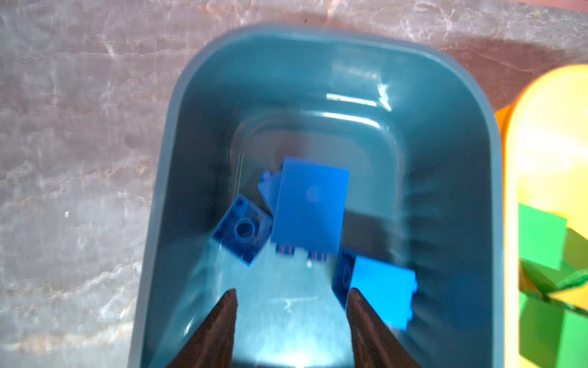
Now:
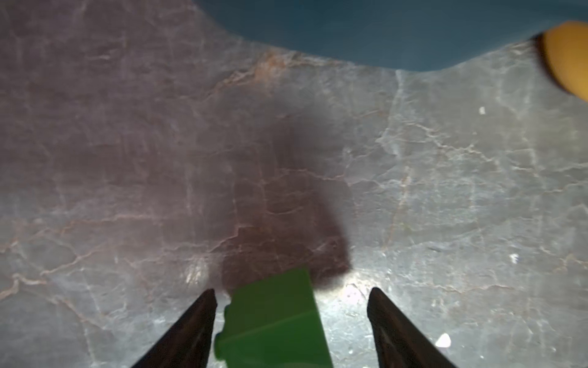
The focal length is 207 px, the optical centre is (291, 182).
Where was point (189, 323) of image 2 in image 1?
on the gripper
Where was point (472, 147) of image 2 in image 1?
out of view
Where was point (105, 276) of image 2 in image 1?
out of view
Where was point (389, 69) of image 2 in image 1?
out of view
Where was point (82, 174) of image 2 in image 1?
out of view
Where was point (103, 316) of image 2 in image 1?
out of view
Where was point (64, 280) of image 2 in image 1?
out of view
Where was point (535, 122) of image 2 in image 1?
out of view
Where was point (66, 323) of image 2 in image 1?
out of view
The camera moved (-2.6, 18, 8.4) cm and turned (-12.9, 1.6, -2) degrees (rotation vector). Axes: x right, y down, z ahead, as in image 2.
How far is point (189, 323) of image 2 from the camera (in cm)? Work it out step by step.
Match in image 1: it moves with the camera, so can't triangulate
Depth ~ 7.3 cm
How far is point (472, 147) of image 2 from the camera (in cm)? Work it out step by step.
Match in image 1: out of view, so can't triangulate
Depth ~ 10.7 cm
